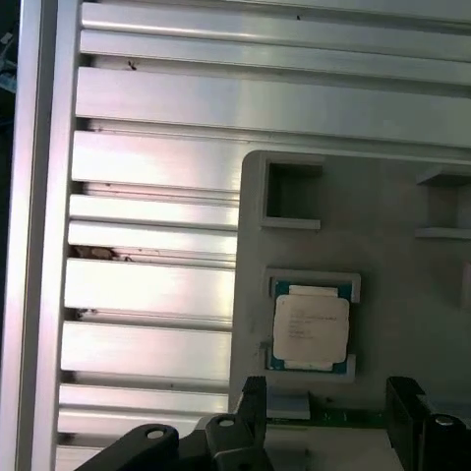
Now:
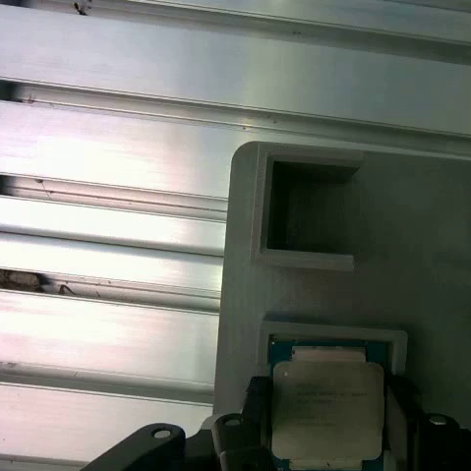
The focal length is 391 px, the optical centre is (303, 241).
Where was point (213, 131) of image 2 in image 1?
[227, 145]
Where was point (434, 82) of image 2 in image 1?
[376, 106]
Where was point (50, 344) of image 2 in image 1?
[119, 296]
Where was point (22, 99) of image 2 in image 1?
[94, 129]
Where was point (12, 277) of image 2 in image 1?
[93, 252]
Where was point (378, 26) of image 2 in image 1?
[336, 69]
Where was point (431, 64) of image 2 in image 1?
[374, 94]
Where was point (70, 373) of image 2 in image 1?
[133, 315]
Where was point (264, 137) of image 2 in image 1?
[263, 147]
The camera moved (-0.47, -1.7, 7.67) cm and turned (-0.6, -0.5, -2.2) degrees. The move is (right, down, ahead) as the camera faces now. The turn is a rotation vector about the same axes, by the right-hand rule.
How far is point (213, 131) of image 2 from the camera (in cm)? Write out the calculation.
In image 1: (227, 145)
Lens distortion: small
Corrected for the turn = (227, 145) rotated by (0.6, 0.5, 2.2) degrees = (234, 138)
Disparity in x = 234 − 213 = 21 px
Pixels from centre = 234 − 303 = -69 px
Depth = (focal length × move right − pixels from centre × move ahead) / disparity = (391 × (-0.47) − (-69) × 7.67) / 21 = (-183.77 − (-529.23)) / 21 = 345.46 / 21 = 16.5 cm
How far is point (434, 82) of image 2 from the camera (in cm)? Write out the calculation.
In image 1: (376, 106)
Lens distortion: small
Corrected for the turn = (376, 106) rotated by (0.6, 0.5, 2.2) degrees = (385, 104)
Disparity in x = 385 − 434 = -49 px
Pixels from centre = 385 − 303 = 82 px
Depth = (focal length × move right − pixels from centre × move ahead) / disparity = (391 × (-0.47) − 82 × 7.67) / (-49) = (-183.77 − 628.94) / (-49) = -812.71 / (-49) = 16.6 cm
